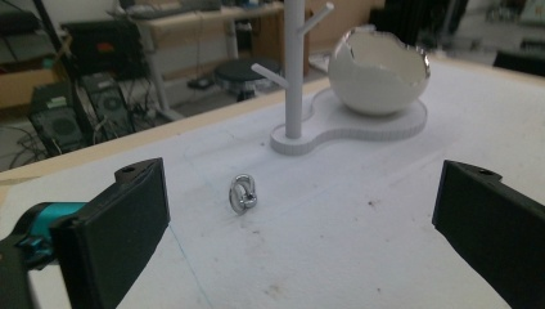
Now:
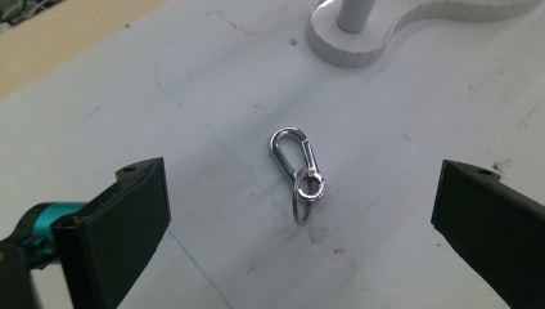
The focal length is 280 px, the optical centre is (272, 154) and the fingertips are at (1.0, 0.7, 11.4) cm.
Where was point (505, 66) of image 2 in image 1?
[387, 160]
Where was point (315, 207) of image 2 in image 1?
[249, 210]
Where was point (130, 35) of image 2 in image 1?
[178, 137]
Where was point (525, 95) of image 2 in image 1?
[397, 173]
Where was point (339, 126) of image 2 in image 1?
[276, 178]
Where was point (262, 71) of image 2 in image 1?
[241, 154]
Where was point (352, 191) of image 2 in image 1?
[274, 205]
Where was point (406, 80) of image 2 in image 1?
[323, 162]
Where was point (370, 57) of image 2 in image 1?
[301, 149]
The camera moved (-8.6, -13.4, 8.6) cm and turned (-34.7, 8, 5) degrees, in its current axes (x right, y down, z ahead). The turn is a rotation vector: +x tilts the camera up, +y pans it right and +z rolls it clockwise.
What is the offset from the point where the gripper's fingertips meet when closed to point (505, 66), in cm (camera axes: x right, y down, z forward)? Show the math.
Match in image 1: (387, 160)
Lens distortion: small
Without the rotation = (387, 160) rotated by (34.7, -8, -5) degrees = (353, -37)
Parallax in x = 353 - 505 = -152 px
Pixels from centre = 353 - 272 = 81 px
Depth = (focal length × move right - pixels from centre × move ahead) / parallax = (280 × (-8.6) - 81 × 8.6) / (-152) = (-2408 - 696.6) / (-152) = -3104.6 / (-152) = 20.4 cm
Right of the camera ≈ 17.2 cm
Down from the camera ≈ -6.5 cm
Offset = (right, down, depth) - fingertips = (17.2, -6.5, 20.4) - (1.0, 0.7, 11.4) = (16.2, -7.2, 9.0) cm
Would the fingertips close on that exact spot? no
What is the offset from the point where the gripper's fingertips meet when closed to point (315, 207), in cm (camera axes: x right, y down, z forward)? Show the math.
Match in image 1: (249, 210)
Lens distortion: small
Without the rotation = (249, 210) rotated by (34.7, -8, -5) degrees = (202, 36)
Parallax in y = 36 - 207 = -171 px
Pixels from centre = 36 - 154 = -118 px
Depth = (focal length × move down - pixels from centre × move ahead) / parallax = (280 × (-13.4) - (-118) × 8.6) / (-171) = (-3752 - (-1014.8)) / (-171) = -2737.2 / (-171) = 16.0 cm
Right of the camera = (x - centre x) × depth / focal length = (315 - 272) × 16.0 / 280 = 2.5 cm
Down from the camera = (y - centre y) × depth / focal length = (207 - 154) × 16.0 / 280 = 3.0 cm
Offset = (right, down, depth) - fingertips = (2.5, 3.0, 16.0) - (1.0, 0.7, 11.4) = (1.5, 2.3, 4.6) cm
Would the fingertips close on that exact spot? no
